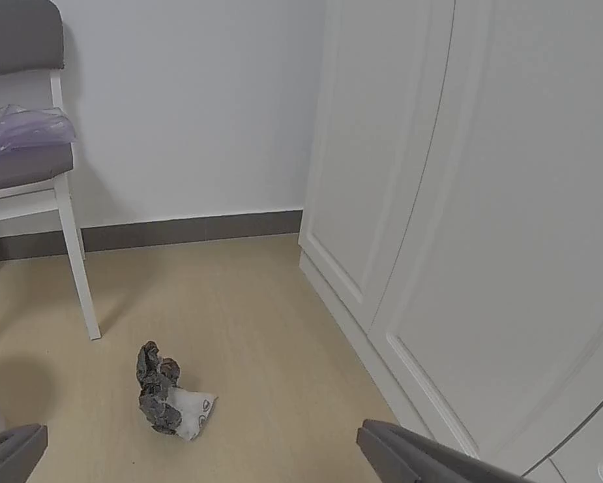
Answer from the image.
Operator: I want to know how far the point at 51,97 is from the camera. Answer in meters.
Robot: 0.710
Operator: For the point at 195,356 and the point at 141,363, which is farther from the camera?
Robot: point at 195,356
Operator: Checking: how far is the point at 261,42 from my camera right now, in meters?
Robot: 0.895
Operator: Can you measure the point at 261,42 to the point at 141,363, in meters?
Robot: 0.889
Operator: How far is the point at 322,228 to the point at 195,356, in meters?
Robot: 0.452
